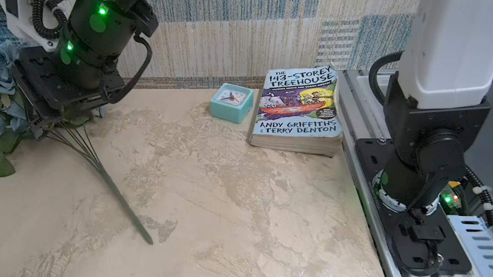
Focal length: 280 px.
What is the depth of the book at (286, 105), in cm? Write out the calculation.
Physical size ~ 12.6 cm
Opposite edges: (259, 102), (336, 112)
Size in the image = sqrt((336 - 259)**2 + (112 - 102)**2) = 78 px
Depth = focal length * physical size / size in the image = 280 * 12.6 / 78 = 45.2 cm
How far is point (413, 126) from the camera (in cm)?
26.3
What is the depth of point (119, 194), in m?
0.403
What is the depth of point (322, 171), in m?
0.411
